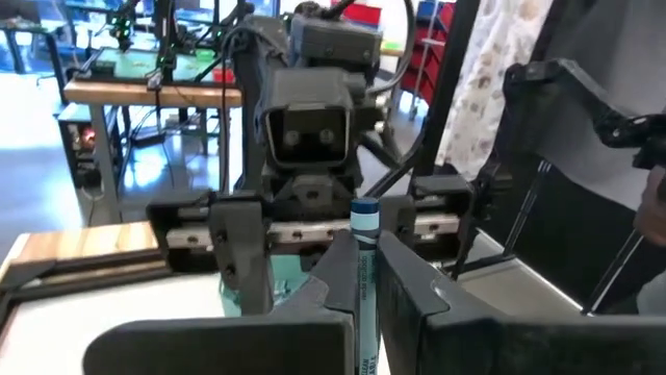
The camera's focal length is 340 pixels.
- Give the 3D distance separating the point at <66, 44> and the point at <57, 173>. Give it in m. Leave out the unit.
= 1.48
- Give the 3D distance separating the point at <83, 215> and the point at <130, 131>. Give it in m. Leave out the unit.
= 0.68
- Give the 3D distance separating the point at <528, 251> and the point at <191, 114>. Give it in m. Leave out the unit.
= 2.64
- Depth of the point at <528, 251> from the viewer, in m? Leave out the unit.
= 2.12
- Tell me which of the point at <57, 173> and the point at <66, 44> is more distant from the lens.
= point at <66, 44>
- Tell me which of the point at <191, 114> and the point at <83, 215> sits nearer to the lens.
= point at <83, 215>
